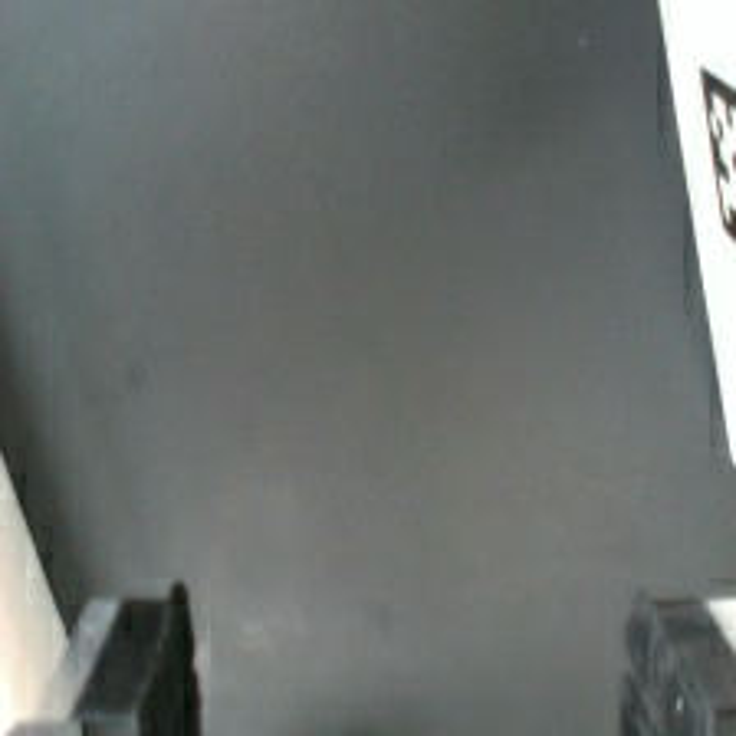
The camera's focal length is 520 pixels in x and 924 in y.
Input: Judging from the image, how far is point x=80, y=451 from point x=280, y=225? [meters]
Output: 0.085
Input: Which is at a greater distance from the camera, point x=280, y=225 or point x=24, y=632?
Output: point x=24, y=632
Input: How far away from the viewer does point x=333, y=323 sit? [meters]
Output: 0.144
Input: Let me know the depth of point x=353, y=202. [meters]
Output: 0.134
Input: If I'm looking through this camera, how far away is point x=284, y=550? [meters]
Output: 0.165
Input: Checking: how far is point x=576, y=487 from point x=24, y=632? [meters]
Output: 0.184
